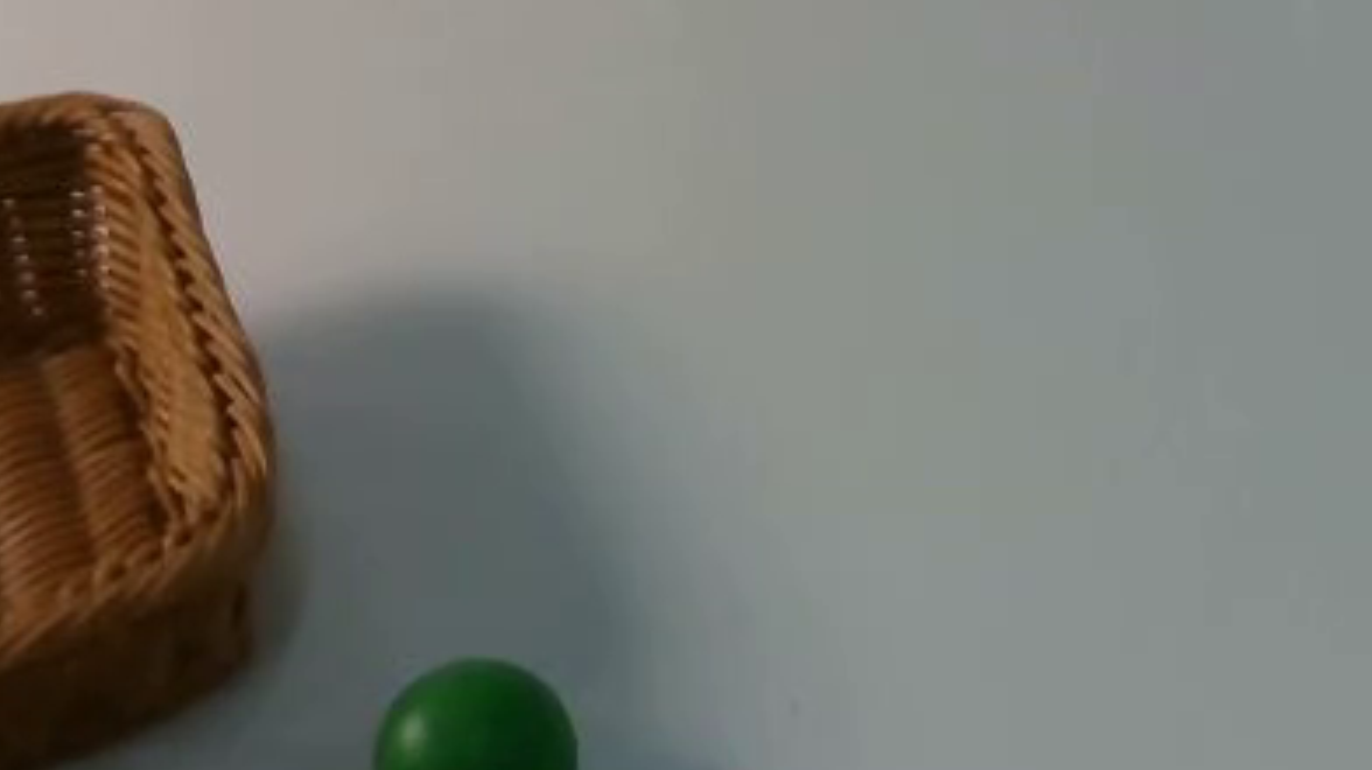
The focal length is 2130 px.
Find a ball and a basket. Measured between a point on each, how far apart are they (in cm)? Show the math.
Ball: at (477, 757), depth ≈ 45.6 cm
Basket: at (15, 439), depth ≈ 57.2 cm
Offset across the image ≈ 16.5 cm
Depth offset = 57.2 - 45.6 = 11.6 cm
Distance = √(offset across the image² + depth offset²) = √(16.5² + 11.6²) = 20.2 cm
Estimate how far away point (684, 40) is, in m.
0.70
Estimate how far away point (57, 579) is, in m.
0.54
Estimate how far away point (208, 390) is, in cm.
50.1
